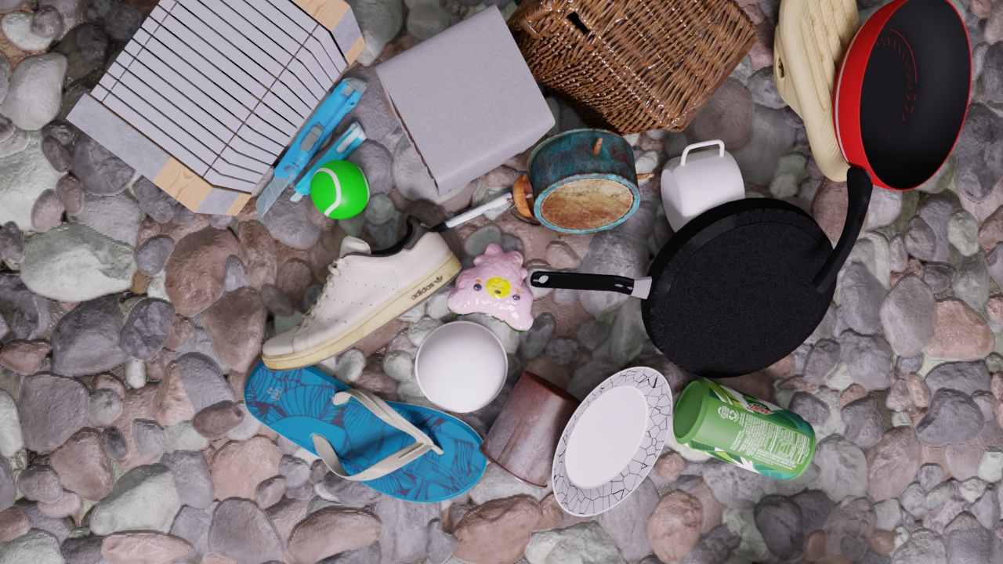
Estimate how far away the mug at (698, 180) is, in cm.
80.8
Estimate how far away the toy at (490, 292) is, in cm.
82.7
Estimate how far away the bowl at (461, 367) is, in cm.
83.6
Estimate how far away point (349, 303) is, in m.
0.748
